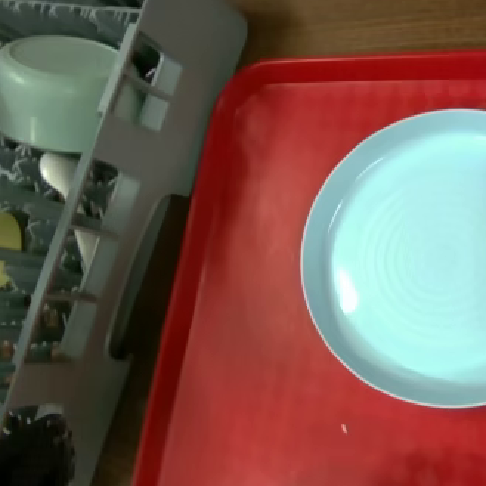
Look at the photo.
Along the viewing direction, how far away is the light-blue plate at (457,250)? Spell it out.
Thirty-one centimetres

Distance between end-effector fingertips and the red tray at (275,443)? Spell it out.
Twenty-seven centimetres

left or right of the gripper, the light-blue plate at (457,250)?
Right

